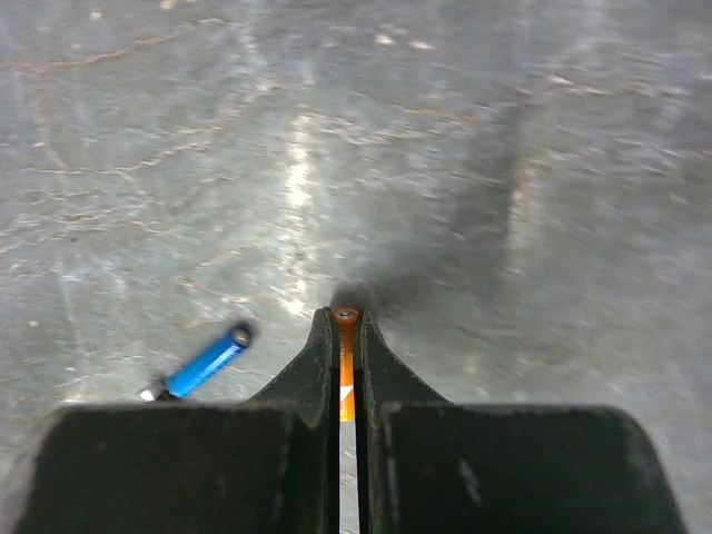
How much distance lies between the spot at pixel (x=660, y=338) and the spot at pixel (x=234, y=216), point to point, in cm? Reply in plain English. The real-world distance between the spot at pixel (x=660, y=338) and the spot at pixel (x=234, y=216) is approximately 14.4 cm.
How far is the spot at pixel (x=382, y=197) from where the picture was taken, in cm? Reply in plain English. The spot at pixel (x=382, y=197) appears at a camera distance of 13.8 cm.
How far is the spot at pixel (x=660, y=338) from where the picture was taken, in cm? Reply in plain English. The camera depth at the spot at pixel (x=660, y=338) is 13.4 cm.
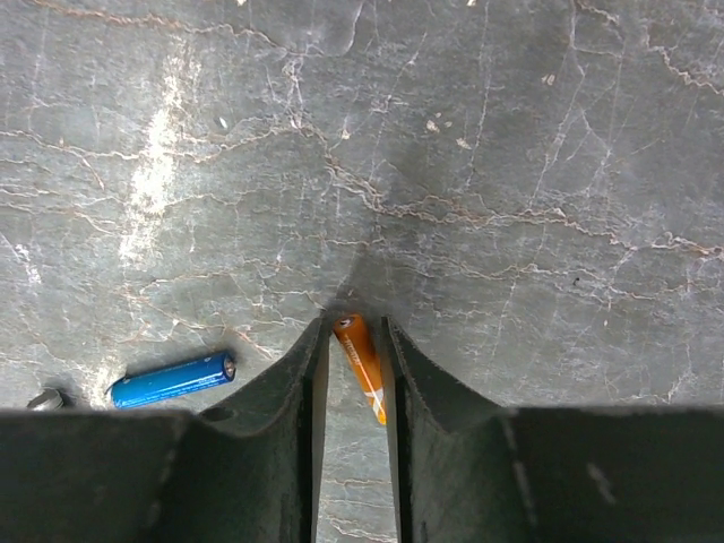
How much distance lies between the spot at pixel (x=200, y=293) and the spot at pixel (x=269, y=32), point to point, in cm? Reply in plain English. The real-world distance between the spot at pixel (x=200, y=293) and the spot at pixel (x=269, y=32) is approximately 8.2 cm.
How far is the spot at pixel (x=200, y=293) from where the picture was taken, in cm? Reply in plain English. The spot at pixel (x=200, y=293) appears at a camera distance of 14.6 cm.
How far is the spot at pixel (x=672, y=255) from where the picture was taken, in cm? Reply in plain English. The camera depth at the spot at pixel (x=672, y=255) is 14.5 cm.
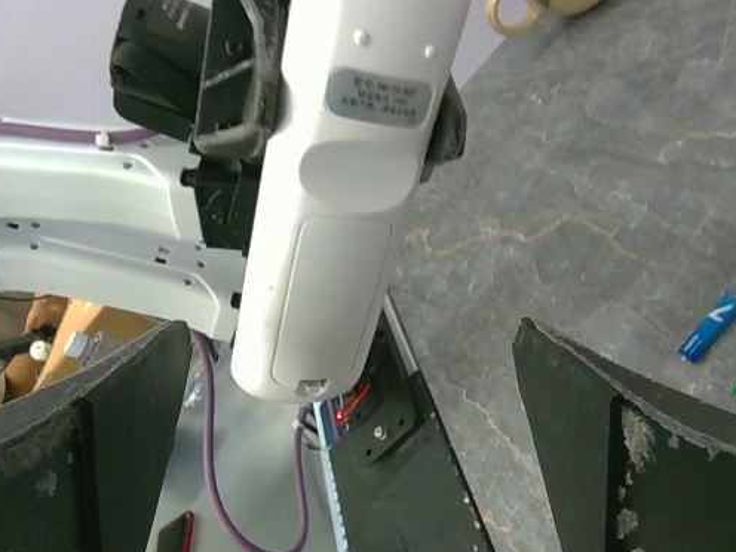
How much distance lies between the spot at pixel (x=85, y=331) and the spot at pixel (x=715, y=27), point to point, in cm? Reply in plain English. The real-world distance between the spot at pixel (x=85, y=331) and the spot at pixel (x=715, y=27) is approximately 74.2 cm.
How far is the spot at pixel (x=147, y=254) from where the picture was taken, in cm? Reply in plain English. The spot at pixel (x=147, y=254) appears at a camera distance of 42.5 cm.
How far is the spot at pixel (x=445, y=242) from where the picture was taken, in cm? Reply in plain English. The camera depth at the spot at pixel (x=445, y=242) is 54.7 cm.
